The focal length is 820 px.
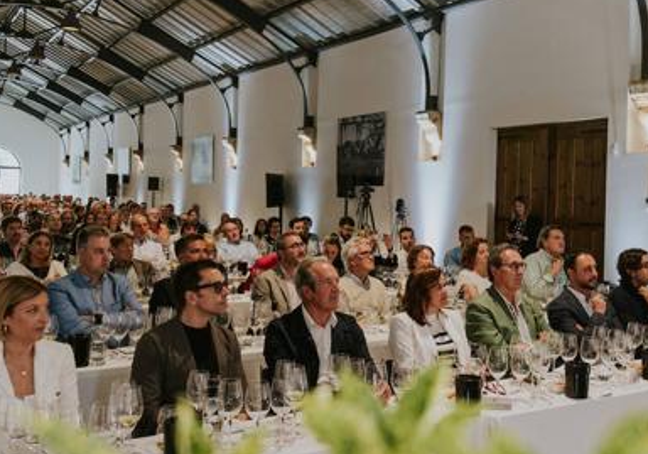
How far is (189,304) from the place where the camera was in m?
3.83

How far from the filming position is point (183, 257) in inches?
234

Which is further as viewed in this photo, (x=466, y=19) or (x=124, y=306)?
(x=466, y=19)

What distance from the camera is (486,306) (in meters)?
4.73

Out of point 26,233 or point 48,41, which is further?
point 48,41

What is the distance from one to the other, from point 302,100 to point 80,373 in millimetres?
12552

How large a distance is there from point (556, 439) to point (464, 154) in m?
8.55

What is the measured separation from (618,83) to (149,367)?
24.1ft

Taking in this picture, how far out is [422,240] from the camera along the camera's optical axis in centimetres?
1286

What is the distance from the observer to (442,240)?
1236 centimetres

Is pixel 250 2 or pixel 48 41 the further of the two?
pixel 48 41

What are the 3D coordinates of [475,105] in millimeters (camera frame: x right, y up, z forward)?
(2161, 1739, 11539)

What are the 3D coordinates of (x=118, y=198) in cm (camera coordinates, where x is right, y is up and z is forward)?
(-724, 103, 2934)

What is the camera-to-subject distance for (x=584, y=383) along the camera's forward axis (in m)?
3.65

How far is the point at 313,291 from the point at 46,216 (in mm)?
10676

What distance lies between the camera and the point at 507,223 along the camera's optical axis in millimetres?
11092

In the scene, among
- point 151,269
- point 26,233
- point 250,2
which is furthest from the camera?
point 250,2

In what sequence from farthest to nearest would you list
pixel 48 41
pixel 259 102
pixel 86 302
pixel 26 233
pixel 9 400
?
pixel 48 41
pixel 259 102
pixel 26 233
pixel 86 302
pixel 9 400

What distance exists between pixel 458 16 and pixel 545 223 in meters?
3.45

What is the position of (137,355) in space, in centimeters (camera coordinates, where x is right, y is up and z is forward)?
(-81, -56, 365)

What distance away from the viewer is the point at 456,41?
467 inches

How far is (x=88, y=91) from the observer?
30261mm

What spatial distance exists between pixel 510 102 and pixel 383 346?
627 cm
